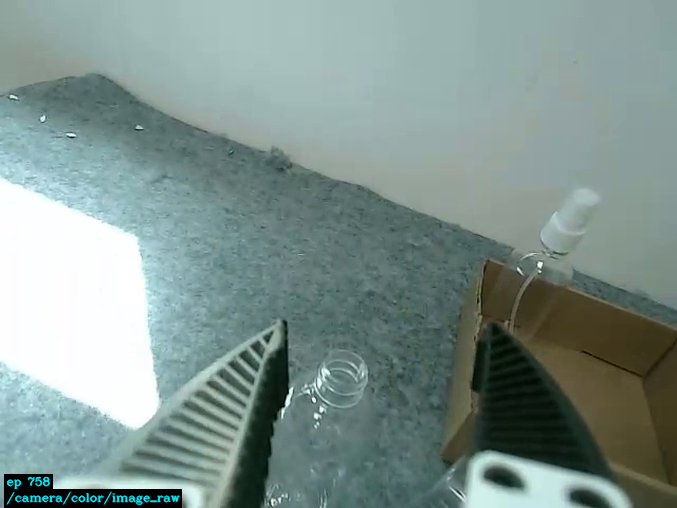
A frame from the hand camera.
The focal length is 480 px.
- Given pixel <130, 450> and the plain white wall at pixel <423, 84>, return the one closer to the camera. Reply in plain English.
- Pixel <130, 450>, I think.
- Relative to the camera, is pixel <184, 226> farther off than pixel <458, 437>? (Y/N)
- Y
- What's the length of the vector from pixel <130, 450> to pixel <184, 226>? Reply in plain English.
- approx 353 mm
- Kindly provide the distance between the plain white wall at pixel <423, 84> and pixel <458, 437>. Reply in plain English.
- ~323 mm
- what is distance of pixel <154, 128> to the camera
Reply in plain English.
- Pixel <154, 128> sits about 533 mm away.
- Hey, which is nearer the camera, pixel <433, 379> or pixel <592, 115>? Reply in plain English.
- Pixel <433, 379> is the nearer one.
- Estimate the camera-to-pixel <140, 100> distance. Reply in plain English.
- Looks like 571 mm.
